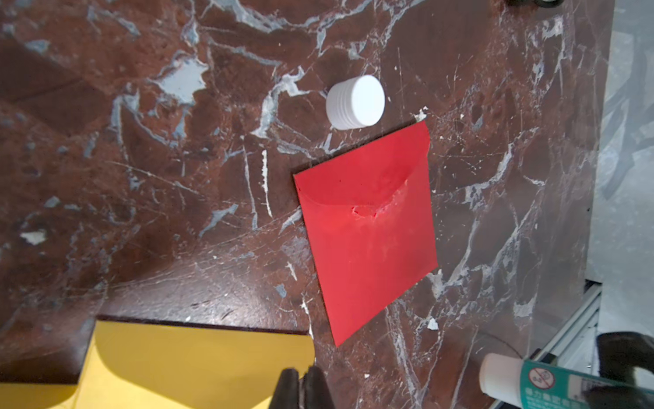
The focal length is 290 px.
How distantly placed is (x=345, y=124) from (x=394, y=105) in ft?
0.17

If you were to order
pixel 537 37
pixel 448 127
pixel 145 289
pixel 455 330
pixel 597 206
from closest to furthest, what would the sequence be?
pixel 145 289 → pixel 448 127 → pixel 455 330 → pixel 537 37 → pixel 597 206

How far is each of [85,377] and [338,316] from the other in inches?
5.12

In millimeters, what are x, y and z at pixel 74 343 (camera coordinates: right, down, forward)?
(-99, 51, 105)

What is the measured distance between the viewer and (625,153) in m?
0.52

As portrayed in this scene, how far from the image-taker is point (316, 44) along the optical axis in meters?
0.16

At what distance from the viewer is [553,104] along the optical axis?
35.4 centimetres

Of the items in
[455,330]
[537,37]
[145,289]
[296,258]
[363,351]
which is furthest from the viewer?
[537,37]

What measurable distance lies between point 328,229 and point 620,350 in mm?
139

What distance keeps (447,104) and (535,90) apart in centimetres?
15.2

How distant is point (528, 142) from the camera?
0.33 m

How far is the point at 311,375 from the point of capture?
0.09 metres

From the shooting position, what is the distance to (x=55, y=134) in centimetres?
9.7

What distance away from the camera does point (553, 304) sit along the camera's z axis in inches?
17.09

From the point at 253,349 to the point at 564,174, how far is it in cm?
43.1

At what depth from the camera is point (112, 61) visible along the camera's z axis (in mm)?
105

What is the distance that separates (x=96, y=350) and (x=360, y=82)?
0.16 meters

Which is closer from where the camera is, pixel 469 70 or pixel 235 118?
pixel 235 118

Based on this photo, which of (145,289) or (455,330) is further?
(455,330)

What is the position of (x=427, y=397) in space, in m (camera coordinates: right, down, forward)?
(0.088, 0.161, 0.264)

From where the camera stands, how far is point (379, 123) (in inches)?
7.62

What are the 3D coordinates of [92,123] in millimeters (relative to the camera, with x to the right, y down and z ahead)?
(-88, -28, 103)
